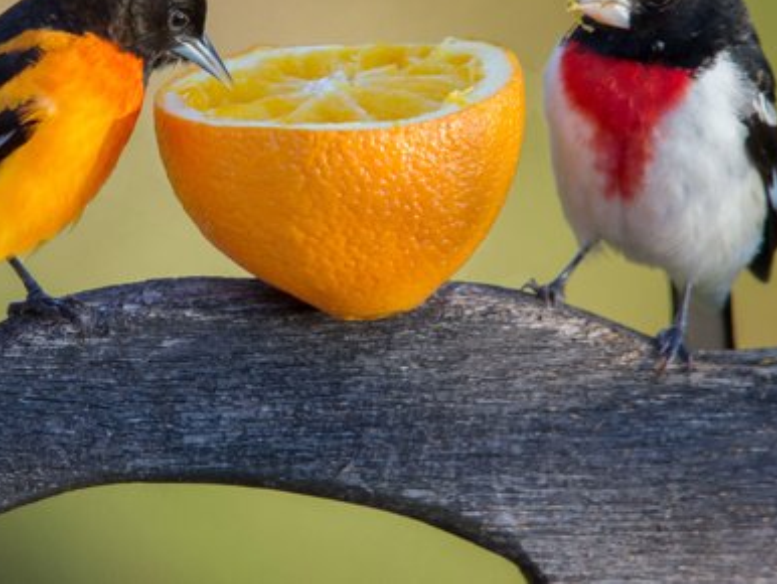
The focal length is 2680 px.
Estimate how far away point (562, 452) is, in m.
0.65
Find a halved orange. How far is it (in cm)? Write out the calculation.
Position in the image: (349, 166)
Opposite edges: (168, 174), (518, 154)
Apparent size = √((518 − 168)² + (174 − 154)²) = 351 px
Actual size ≈ 8.1 cm
Depth = focal length × actual size ÷ apparent size = 2680 × 8.1 ÷ 351 = 61.8 cm
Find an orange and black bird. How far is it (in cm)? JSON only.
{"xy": [5, 127], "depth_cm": 66.7}
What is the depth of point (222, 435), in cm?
65.0
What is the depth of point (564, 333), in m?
0.65
